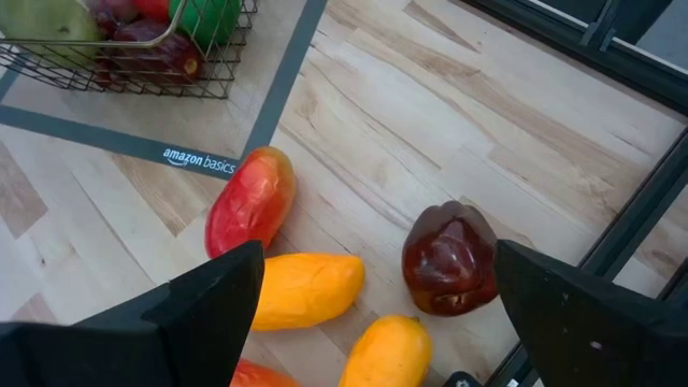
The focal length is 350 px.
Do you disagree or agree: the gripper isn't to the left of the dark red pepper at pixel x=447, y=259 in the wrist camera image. disagree
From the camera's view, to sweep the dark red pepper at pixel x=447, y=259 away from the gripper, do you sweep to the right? yes
